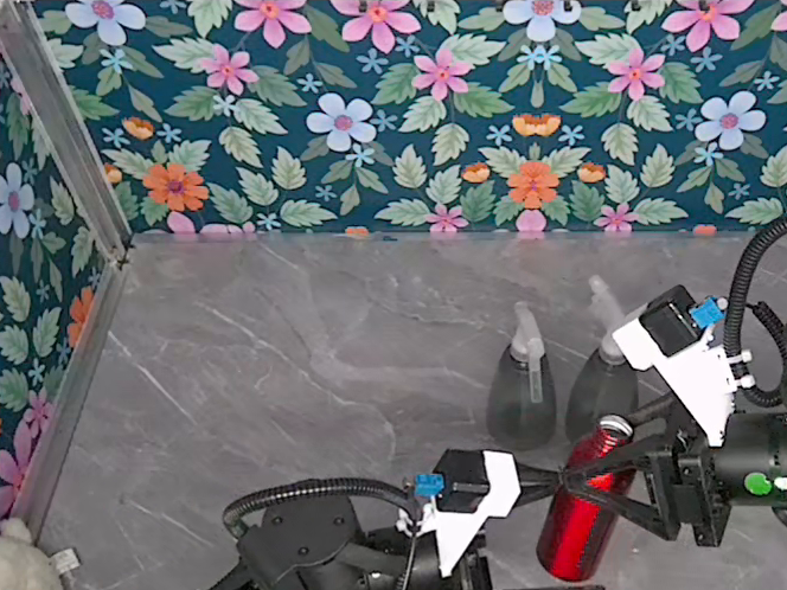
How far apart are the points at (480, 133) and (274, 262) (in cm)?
34.0
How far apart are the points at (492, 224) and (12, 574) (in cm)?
73.2
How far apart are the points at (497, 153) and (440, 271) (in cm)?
18.2
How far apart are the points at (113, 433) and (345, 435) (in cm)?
27.9
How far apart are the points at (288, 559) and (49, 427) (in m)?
0.723
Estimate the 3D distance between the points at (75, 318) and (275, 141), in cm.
36.9
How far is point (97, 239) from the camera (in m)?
1.236
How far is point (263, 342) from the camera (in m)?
1.115
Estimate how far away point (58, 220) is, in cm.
114.0
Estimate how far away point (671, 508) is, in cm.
52.3
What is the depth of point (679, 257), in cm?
121.1
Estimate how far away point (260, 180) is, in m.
1.190
